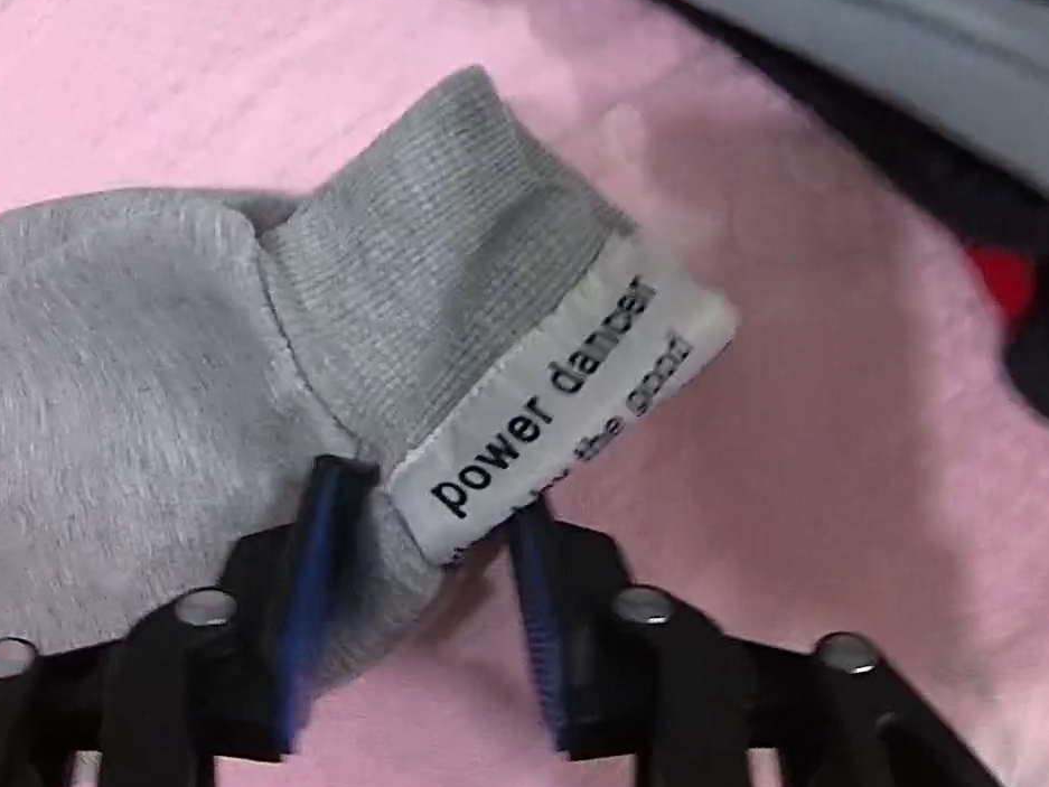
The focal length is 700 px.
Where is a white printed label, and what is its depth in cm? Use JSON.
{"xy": [639, 328], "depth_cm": 10.2}
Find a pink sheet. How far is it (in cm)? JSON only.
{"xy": [851, 470], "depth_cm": 10.7}
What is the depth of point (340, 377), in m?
0.127
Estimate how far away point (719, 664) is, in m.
0.064
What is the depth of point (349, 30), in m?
0.169
